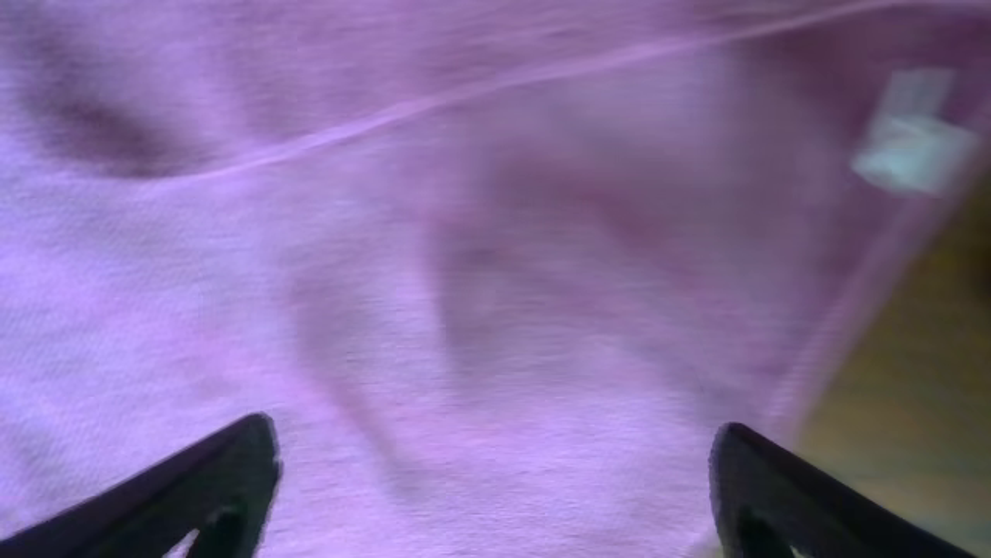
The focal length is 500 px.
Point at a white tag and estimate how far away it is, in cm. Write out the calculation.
Location: (909, 160)
Edges: (897, 191), (950, 78)
Size in the image = sqrt((950 - 897)**2 + (191 - 78)**2) = 125 px
Real size ~ 4.0 cm
Depth = focal length * real size / size in the image = 500 * 4.0 / 125 = 16.0 cm
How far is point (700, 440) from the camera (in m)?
0.17
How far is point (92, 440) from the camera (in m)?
0.15
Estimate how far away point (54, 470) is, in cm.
15.2
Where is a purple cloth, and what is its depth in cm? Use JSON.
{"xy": [486, 233], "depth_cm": 15.8}
